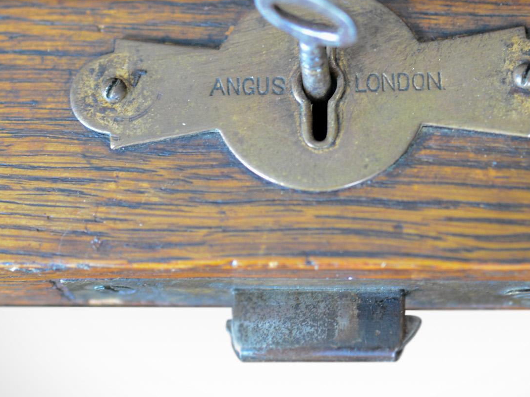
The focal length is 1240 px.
Give me the range from the camera to the metal key near 308,31. (Unit: millimetres) Answer in a sentence.
Its depth is about 197 mm.

Give me the range from the camera to the keyhole near 320,109. (Unit: millimetres) Answer in a sentence.
Its depth is about 217 mm.

Give me the range from the camera to the metal strike plate near 354,110. (Unit: millimetres) Answer in a sentence.
Its depth is about 214 mm.

